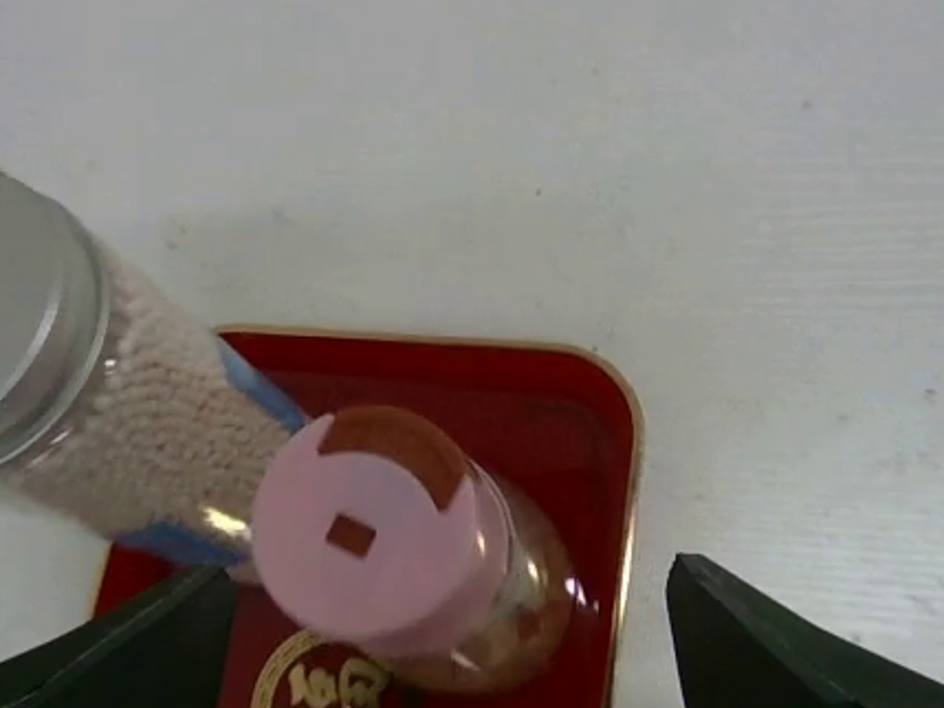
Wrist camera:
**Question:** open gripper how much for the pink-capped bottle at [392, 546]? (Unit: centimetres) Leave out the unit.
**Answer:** 4.2

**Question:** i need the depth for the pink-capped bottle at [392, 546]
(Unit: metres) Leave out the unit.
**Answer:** 0.169

